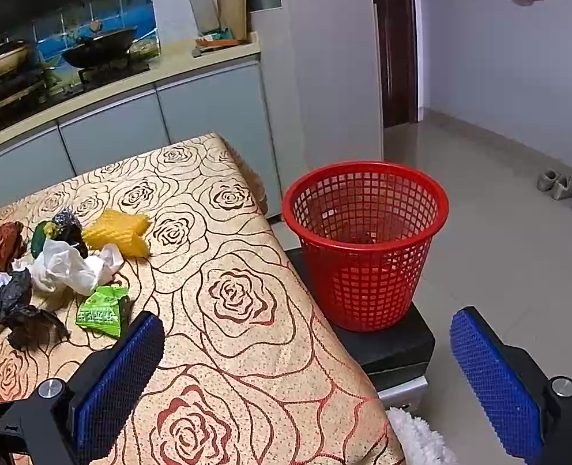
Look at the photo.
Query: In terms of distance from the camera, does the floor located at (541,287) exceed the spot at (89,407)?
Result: Yes.
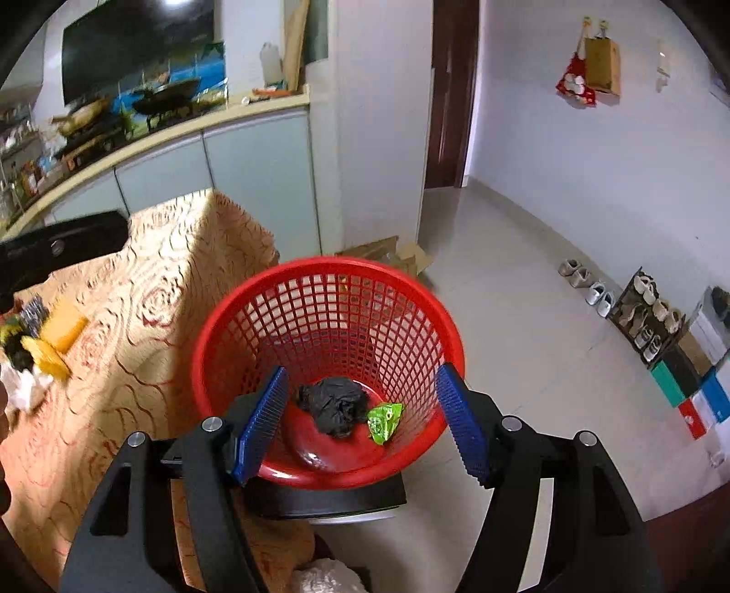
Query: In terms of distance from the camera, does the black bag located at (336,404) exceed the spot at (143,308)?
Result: Yes.
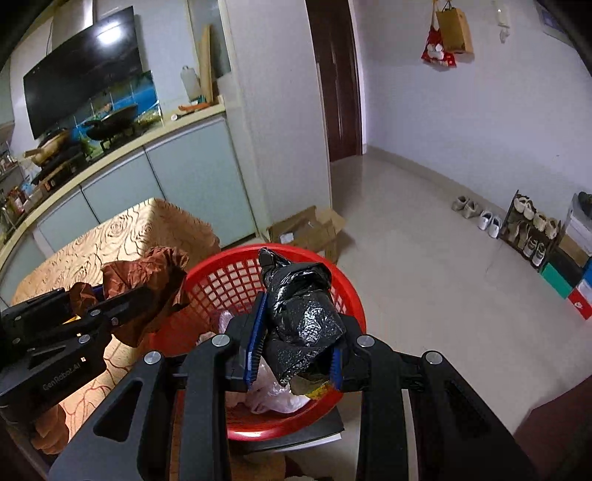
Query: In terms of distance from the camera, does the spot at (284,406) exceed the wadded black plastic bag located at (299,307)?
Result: Yes.
